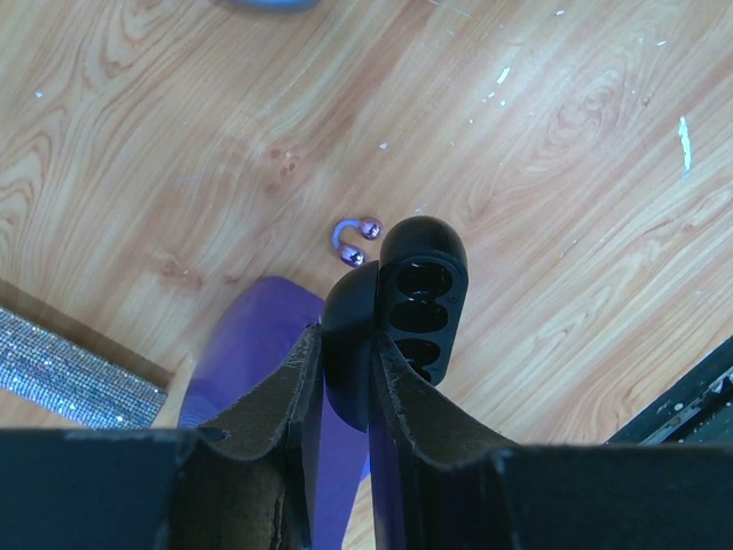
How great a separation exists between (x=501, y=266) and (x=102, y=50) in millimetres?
243

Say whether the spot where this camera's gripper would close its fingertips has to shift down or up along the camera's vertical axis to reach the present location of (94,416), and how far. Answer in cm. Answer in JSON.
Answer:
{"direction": "down", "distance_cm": 6.2}

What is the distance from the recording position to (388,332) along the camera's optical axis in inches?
5.50

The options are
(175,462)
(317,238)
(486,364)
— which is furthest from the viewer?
(486,364)

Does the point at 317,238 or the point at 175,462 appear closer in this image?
the point at 175,462

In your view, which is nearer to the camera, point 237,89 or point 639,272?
point 237,89

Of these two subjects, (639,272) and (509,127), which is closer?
(509,127)

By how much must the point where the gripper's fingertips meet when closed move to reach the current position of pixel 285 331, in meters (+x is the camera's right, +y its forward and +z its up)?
(-0.034, 0.097, -0.009)

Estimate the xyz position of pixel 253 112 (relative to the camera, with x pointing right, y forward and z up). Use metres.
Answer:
(-0.059, 0.260, 0.085)

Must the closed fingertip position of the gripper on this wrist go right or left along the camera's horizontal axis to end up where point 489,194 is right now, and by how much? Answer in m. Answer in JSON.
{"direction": "right", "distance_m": 0.074}

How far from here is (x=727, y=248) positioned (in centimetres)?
28.7

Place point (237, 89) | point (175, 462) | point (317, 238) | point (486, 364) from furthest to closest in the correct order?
point (486, 364)
point (317, 238)
point (237, 89)
point (175, 462)

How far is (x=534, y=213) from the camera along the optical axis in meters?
0.279

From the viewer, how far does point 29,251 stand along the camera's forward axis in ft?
0.926

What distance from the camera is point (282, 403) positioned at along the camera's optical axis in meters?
0.087

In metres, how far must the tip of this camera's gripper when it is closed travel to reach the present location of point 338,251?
0.140

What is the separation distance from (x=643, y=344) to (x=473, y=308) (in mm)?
108

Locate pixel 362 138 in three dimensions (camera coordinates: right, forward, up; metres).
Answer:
(-0.002, 0.265, 0.073)

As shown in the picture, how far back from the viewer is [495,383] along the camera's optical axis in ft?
1.030

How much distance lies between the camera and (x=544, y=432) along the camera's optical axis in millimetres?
326

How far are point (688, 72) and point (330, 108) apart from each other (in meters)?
0.184

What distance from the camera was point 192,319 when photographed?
11.72 inches

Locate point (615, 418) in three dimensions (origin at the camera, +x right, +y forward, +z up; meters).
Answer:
(0.162, 0.324, -0.093)

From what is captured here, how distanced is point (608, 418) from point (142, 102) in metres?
0.338

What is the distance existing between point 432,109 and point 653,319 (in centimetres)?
18.3

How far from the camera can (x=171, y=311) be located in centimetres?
29.6

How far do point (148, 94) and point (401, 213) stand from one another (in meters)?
0.148
